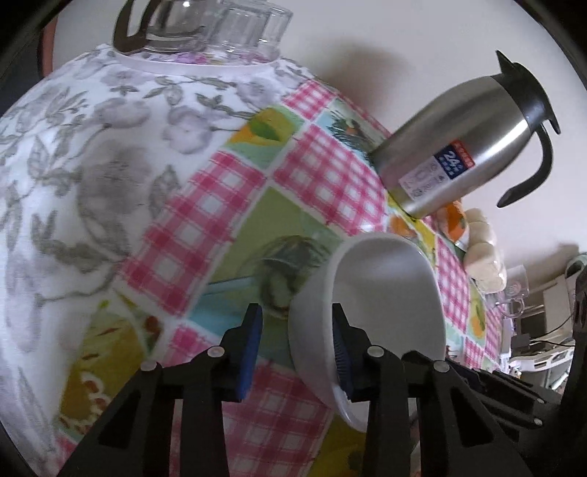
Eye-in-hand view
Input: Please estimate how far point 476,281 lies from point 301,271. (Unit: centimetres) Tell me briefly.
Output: My estimate is 39.9 cm.
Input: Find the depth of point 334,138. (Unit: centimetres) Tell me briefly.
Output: Maybe 24.6 cm.
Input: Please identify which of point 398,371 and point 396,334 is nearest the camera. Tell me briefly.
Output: Point 398,371 is closest.
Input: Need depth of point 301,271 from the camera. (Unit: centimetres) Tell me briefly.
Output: Close to 16.2 cm.
